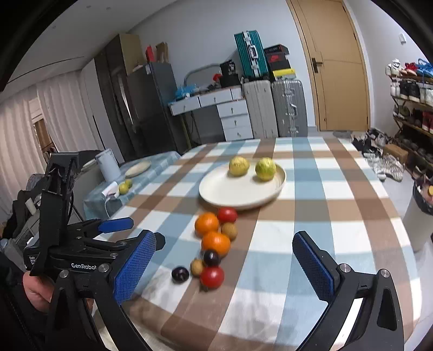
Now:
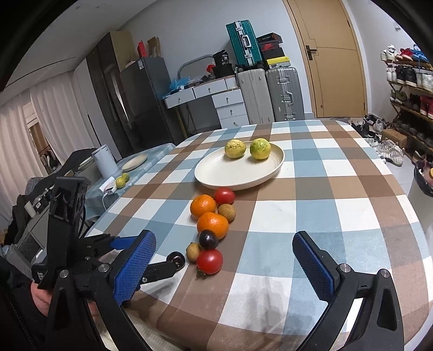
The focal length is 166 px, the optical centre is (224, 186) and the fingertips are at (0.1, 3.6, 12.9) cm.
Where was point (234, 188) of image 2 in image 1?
[236, 208]
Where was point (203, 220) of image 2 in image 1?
[207, 239]
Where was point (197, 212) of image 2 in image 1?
[202, 229]
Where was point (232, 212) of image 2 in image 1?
[234, 232]
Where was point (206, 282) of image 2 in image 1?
[208, 295]
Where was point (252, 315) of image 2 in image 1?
[249, 326]
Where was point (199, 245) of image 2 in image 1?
[203, 262]
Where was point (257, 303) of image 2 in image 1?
[254, 316]
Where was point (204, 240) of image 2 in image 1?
[208, 258]
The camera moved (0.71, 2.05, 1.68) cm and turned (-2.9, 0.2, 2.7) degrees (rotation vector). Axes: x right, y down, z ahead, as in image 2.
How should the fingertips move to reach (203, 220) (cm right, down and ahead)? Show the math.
Same point in image 1: (207, 239)
Lens distortion: too large to triangulate
Depth ≈ 22.2 cm
Right of the camera = (x − centre x) × depth / focal length = (203 − 224) × 22.2 / 166 = -2.8 cm
Down from the camera = (y − centre y) × depth / focal length = (220 − 186) × 22.2 / 166 = 4.5 cm
From the fingertips = (right, down, depth) − fingertips = (-2.8, 4.5, 22.2) − (0.1, 3.6, 12.9) = (-2.9, 0.9, 9.3) cm
Between the fingers? no
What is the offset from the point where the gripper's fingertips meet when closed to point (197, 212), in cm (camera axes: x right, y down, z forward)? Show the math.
Same point in image 1: (202, 229)
Lens distortion: small
With the camera's turn undone = (202, 229) rotated by (2.9, -0.2, -2.7) degrees = (204, 221)
Disparity in y = 221 − 212 = 9 px, too small to triangulate
Depth ≈ 26.3 cm
Right of the camera = (x − centre x) × depth / focal length = (197 − 224) × 26.3 / 166 = -4.3 cm
Down from the camera = (y − centre y) × depth / focal length = (212 − 186) × 26.3 / 166 = 4.1 cm
From the fingertips = (right, down, depth) − fingertips = (-4.3, 4.1, 26.3) − (0.1, 3.6, 12.9) = (-4.4, 0.5, 13.4) cm
Between the fingers? no
